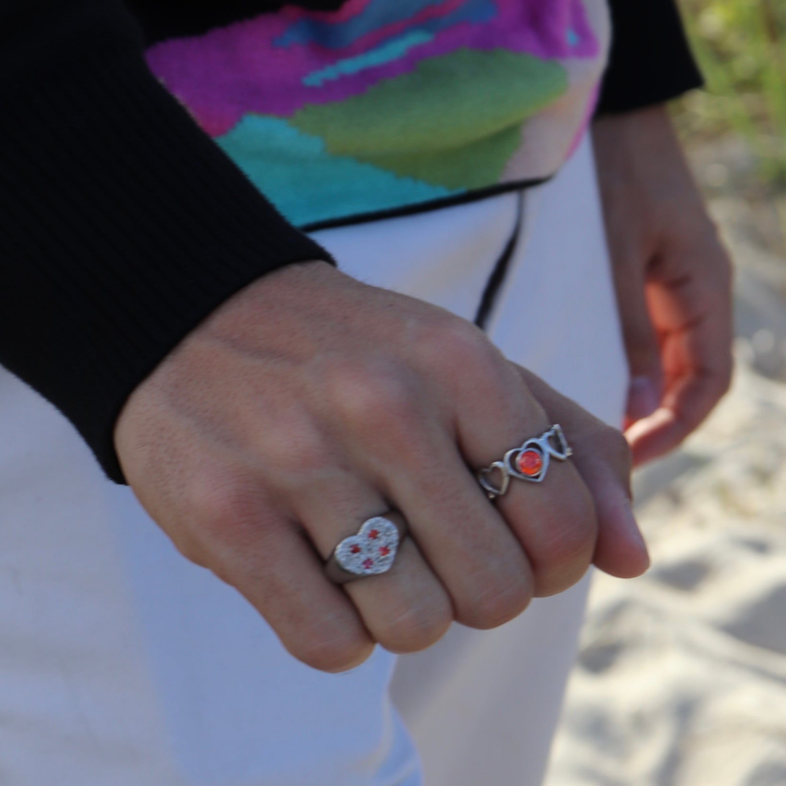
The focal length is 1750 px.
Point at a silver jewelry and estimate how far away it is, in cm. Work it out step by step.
Pixel: (524, 462)
Opposite edges: (482, 486), (564, 438)
Size in pixels = √((564 - 482)² + (486 - 438)²) = 95 px
True size ≈ 1.9 cm
Distance from the camera = focal length · true size / size in pixels = 1750 · 1.9 / 95 = 35.0 cm
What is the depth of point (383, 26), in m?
0.466
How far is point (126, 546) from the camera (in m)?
0.408
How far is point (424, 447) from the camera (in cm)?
34.3
